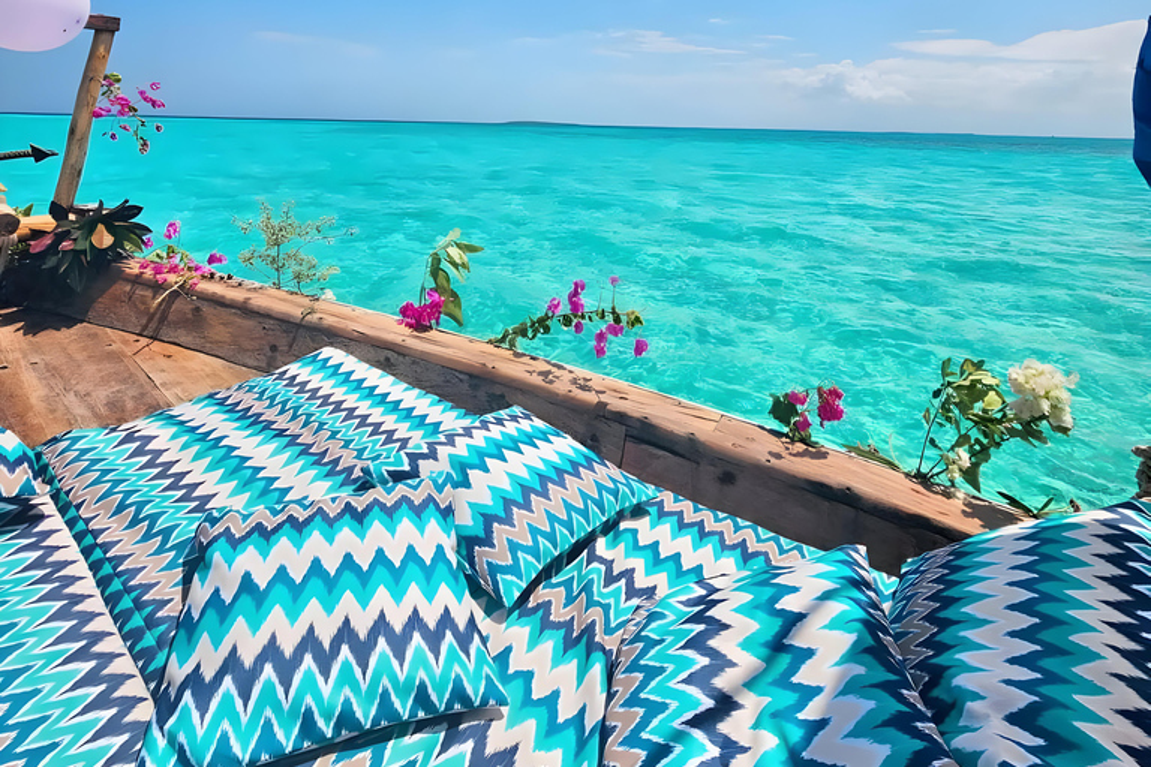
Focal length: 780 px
closest between the wooden pole @ (x=86, y=108) and the zigzag patterned pillow @ (x=517, y=495): The zigzag patterned pillow
estimated width of the zigzag patterned pillow @ (x=517, y=495): 0.37 metres
longest extent of the zigzag patterned pillow @ (x=517, y=495): 0.56 metres
grip width for the wooden pole @ (x=86, y=108): 0.07 metres
